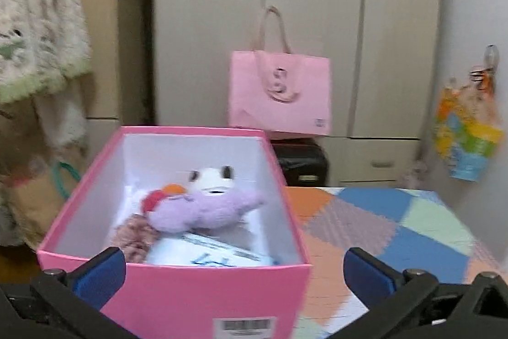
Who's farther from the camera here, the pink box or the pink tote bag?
The pink tote bag.
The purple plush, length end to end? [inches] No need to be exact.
4 inches.
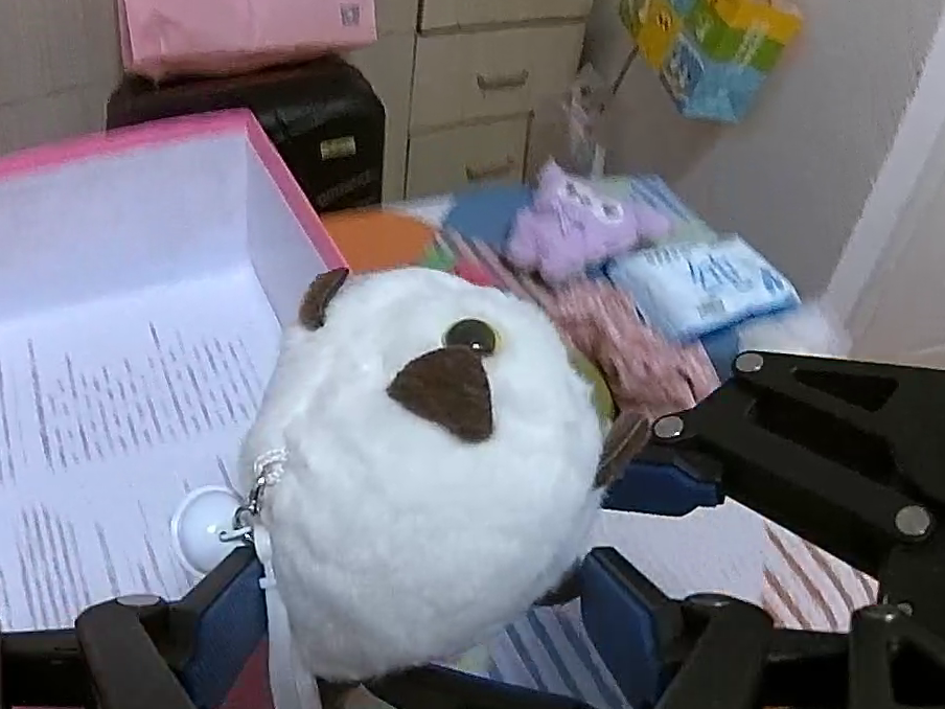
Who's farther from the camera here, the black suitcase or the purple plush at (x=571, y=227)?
The black suitcase.
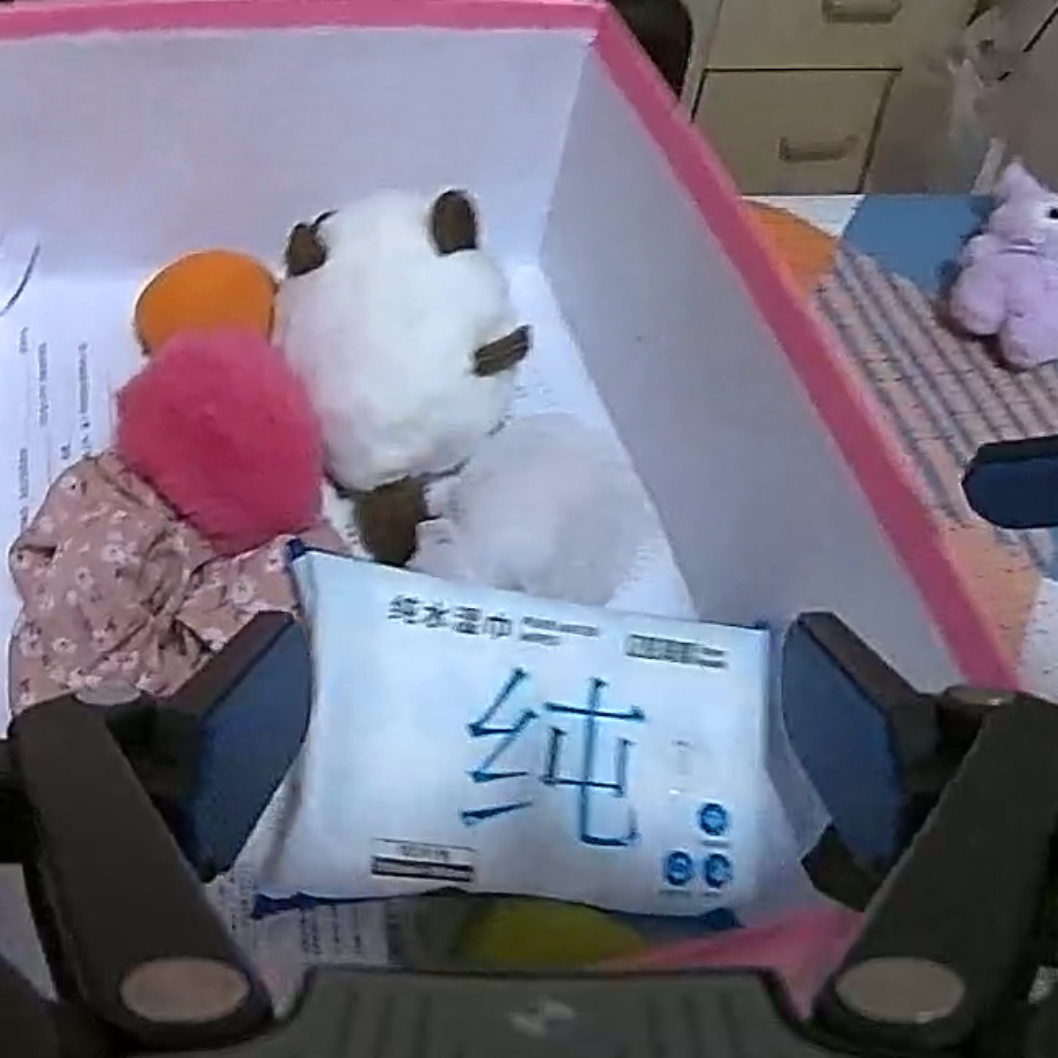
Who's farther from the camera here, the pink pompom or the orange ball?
The orange ball.
